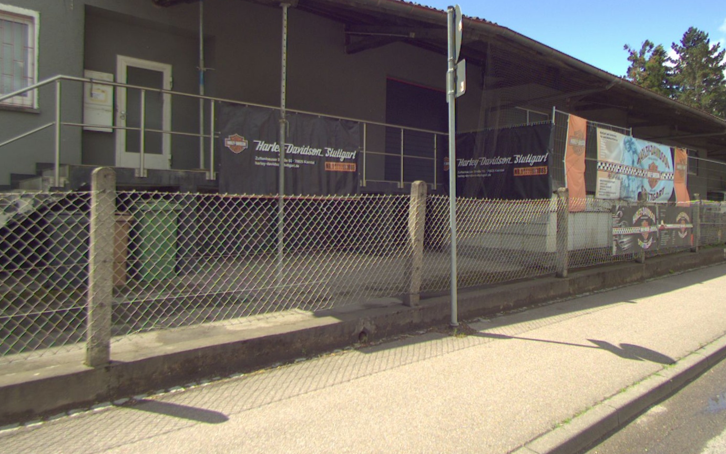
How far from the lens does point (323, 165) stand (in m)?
9.00

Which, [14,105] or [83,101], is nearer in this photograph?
[14,105]

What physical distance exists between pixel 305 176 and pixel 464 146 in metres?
3.71

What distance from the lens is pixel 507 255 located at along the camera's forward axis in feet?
33.0

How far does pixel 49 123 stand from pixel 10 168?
5.74 ft

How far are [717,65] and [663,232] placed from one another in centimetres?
6550

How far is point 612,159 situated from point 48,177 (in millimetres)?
10013

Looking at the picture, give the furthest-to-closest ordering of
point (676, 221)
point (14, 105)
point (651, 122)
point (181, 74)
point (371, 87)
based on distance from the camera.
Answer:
1. point (651, 122)
2. point (371, 87)
3. point (676, 221)
4. point (181, 74)
5. point (14, 105)

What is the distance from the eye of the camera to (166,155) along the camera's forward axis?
943cm

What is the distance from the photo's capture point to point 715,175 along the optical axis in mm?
33480

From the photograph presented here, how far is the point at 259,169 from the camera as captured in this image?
823cm

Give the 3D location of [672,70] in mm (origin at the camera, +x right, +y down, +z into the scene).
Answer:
(44913, -21786, 74143)

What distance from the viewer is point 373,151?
39.5 ft

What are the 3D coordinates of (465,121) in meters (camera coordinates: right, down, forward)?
(2.82, -2.78, 14.15)

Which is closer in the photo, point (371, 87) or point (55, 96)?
point (55, 96)

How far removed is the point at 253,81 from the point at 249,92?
228 millimetres

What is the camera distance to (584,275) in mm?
7867

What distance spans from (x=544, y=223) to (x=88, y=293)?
7.32 metres

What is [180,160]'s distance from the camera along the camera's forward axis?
9.60 meters

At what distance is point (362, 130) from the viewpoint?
11772 millimetres

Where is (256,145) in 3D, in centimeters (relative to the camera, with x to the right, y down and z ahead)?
(-166, -122, 814)

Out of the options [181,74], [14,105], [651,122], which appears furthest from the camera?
[651,122]

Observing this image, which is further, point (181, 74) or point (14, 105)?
point (181, 74)
